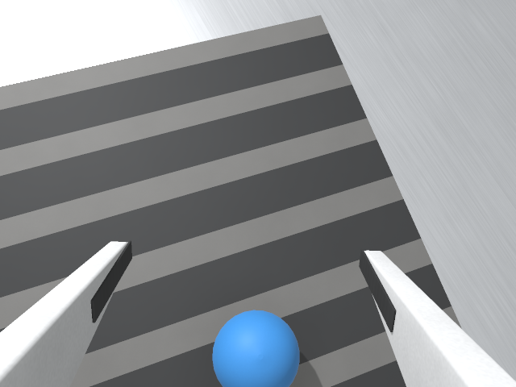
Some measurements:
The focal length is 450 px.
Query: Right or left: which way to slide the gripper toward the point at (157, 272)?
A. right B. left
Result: B
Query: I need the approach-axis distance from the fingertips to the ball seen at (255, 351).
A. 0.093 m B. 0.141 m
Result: A
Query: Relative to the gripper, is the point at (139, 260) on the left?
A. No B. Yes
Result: B
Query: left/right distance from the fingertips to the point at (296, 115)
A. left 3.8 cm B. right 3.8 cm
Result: B
